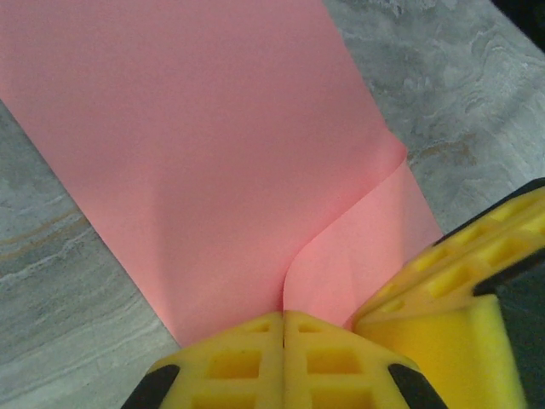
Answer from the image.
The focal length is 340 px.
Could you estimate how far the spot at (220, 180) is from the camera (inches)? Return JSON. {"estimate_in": 3.6}
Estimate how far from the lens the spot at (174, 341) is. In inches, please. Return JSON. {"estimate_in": 3.3}
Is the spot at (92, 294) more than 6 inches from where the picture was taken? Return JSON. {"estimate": false}
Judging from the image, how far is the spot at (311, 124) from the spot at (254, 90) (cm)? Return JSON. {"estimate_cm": 2.1}
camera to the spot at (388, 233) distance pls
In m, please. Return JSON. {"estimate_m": 0.116}
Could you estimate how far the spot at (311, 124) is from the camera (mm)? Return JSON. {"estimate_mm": 108}
